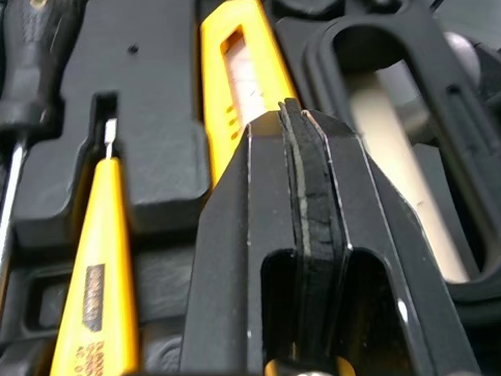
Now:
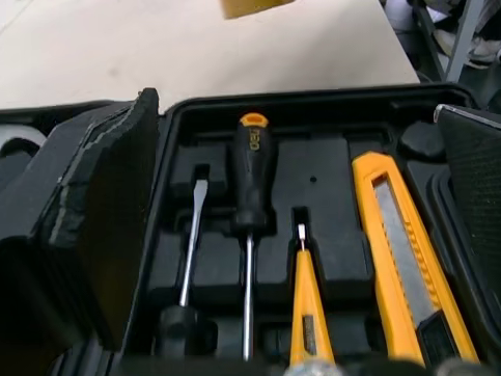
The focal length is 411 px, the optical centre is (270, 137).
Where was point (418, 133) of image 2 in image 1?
out of view
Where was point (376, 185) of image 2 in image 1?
[231, 56]
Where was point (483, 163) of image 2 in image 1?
on the gripper
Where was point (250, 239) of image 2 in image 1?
[20, 148]
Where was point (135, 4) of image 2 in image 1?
out of view
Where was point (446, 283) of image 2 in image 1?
hidden
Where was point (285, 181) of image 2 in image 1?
[91, 55]
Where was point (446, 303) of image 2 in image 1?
hidden
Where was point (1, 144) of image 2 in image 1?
out of view
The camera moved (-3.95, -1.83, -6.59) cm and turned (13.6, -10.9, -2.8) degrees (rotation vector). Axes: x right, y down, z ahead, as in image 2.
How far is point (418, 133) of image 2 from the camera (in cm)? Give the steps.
Same point in image 1: out of view, so can't triangulate
Depth by eye ≈ 23.4 cm
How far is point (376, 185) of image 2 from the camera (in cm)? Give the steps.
Same point in image 1: (231, 56)
Lens distortion: small
Without the rotation = (231, 56) rotated by (-13.6, 10.9, 2.8) degrees = (311, 155)
Parallax in x = 311 - 376 = -65 px
Pixels from centre = 311 - 270 = 41 px
Depth = (focal length · move right - pixels from centre · move ahead) / parallax = (411 · (-3.95) - 41 · (-6.59)) / (-65) = (-1623.45 - (-270.19)) / (-65) = -1353.26 / (-65) = 20.8 cm
